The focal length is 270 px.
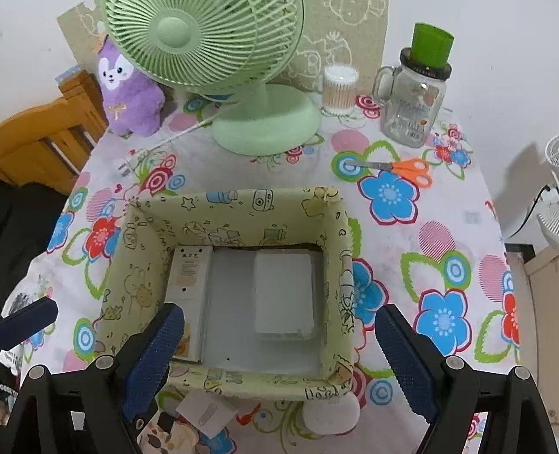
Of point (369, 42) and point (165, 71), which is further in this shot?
point (369, 42)

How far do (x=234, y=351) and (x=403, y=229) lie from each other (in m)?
0.23

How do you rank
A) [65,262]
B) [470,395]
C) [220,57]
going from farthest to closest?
[65,262] → [220,57] → [470,395]

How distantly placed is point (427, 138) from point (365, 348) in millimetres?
338

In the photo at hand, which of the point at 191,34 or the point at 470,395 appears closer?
the point at 470,395

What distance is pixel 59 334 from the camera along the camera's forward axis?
257 millimetres

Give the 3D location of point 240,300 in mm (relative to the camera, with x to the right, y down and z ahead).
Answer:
(-40, 75, 265)

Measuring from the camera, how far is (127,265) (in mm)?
209

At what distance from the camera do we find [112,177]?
38.5 cm

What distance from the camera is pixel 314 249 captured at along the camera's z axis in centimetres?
27.7

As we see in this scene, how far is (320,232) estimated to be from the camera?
251mm

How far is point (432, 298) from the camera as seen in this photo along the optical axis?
0.25 metres

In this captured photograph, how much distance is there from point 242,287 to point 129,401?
21.5 centimetres

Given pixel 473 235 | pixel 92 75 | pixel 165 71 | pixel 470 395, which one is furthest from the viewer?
pixel 92 75

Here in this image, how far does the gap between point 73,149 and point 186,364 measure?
661 mm

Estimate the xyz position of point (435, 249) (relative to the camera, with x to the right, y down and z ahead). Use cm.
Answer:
(18.7, 2.6, 28.1)

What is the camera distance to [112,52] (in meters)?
0.31

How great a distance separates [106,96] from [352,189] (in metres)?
0.44

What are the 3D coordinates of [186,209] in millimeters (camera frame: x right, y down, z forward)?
(-82, -15, 226)

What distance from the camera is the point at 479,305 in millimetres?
241

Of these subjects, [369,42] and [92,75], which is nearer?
[369,42]

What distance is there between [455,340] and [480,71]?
475mm

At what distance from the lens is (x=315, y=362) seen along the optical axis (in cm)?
22.8
